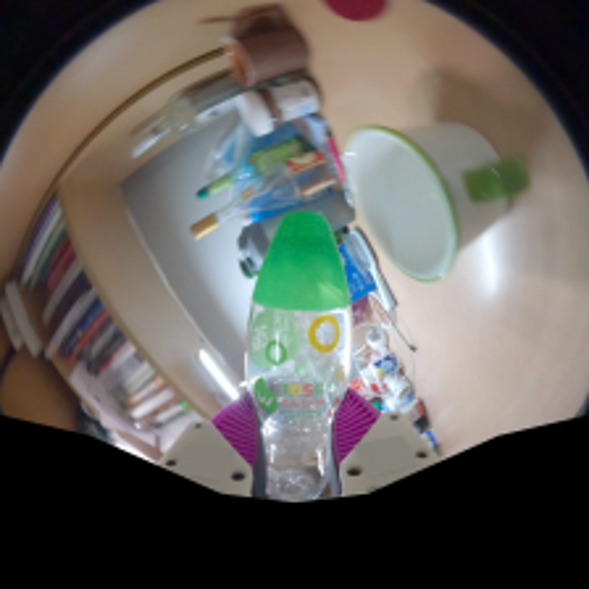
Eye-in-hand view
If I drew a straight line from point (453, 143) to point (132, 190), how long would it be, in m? They're about 0.802 m apart.
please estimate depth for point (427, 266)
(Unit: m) 0.116 m from the camera.
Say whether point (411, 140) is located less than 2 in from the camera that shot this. No
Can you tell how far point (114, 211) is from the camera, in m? 0.384 m, roughly.
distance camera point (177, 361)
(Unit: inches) Point (177, 361) sits about 16.2 in away.
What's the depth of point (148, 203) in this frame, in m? Point (148, 203) sits about 0.571 m away.
